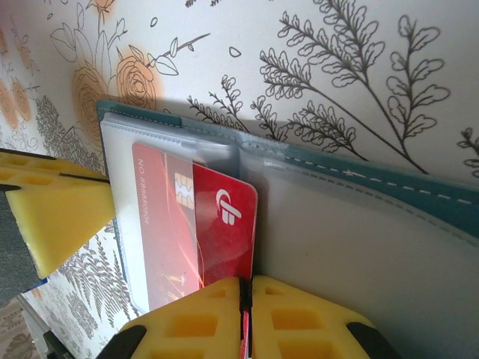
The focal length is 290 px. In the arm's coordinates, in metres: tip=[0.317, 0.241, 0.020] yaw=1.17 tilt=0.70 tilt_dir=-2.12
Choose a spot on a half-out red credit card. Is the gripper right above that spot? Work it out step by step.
Half-out red credit card: pixel (200, 229)
Where the gripper would land: (263, 275)
Offset right in the image ≈ -0.014 m
Offset up in the image ≈ 0.019 m
Image right, in the arm's axes = (cos(yaw), sin(yaw)) = (cos(1.17), sin(1.17)) = (0.390, 0.921)
Image up, in the arm's axes = (-sin(yaw), cos(yaw)) = (-0.921, 0.390)
Move = offset right × image right + offset up × image up = -0.014 × (0.390, 0.921) + 0.019 × (-0.921, 0.390) = (-0.023, -0.005) m
Target = tip + move = (0.317, 0.241) + (-0.023, -0.005) = (0.294, 0.236) m
Length of the move = √((-0.023)² + (-0.005)²) = 0.024 m
Lined up (within 0.02 m)? 0.024 ≥ 0.02, so no
